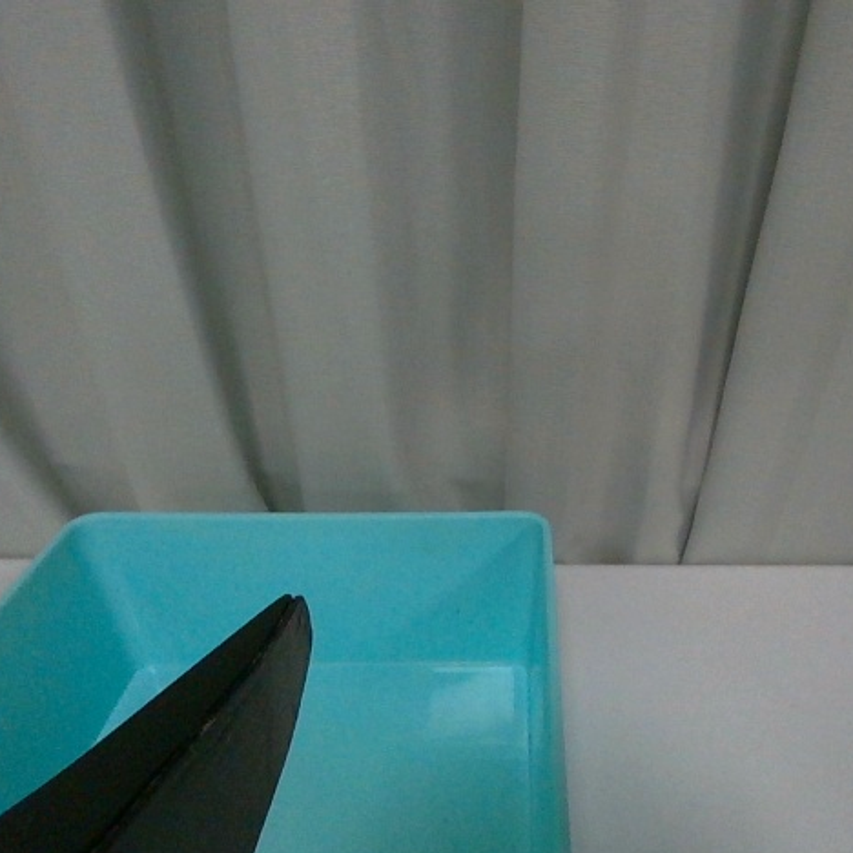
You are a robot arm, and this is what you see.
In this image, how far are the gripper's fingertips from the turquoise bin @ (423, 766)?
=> 309 millimetres
